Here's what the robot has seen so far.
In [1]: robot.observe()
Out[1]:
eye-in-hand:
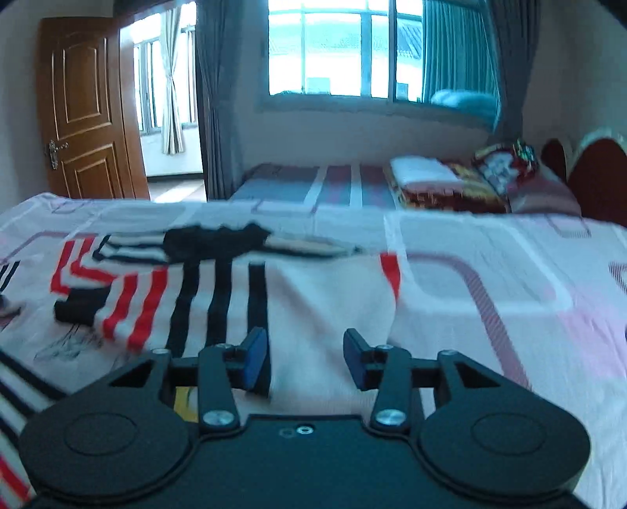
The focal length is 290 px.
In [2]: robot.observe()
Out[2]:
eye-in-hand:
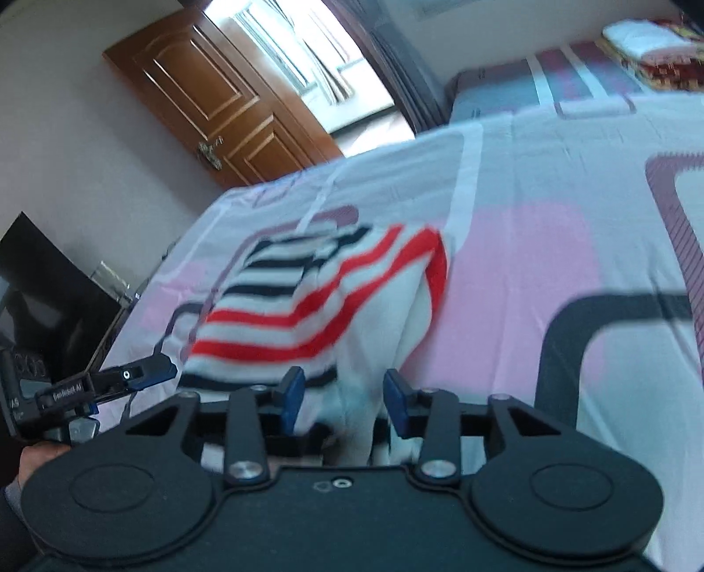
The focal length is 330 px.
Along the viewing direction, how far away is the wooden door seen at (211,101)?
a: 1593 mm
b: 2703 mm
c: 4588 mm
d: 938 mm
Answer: a
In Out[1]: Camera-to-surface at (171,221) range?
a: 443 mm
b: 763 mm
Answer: a
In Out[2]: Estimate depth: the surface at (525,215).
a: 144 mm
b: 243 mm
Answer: b
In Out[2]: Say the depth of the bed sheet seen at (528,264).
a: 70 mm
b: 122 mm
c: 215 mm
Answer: c
